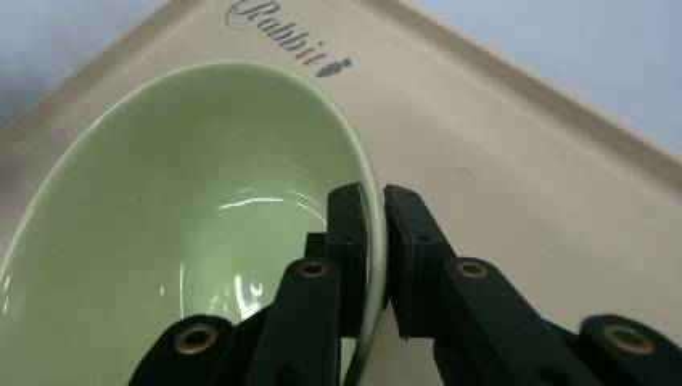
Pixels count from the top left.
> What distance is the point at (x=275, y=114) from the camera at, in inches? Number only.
3.9
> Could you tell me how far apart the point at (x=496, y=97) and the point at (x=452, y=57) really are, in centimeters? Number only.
3.1
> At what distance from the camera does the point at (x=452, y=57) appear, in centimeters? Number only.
17.2
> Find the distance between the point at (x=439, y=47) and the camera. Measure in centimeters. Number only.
17.6
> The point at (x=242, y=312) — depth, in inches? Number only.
5.1
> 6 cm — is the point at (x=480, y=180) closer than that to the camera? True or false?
false
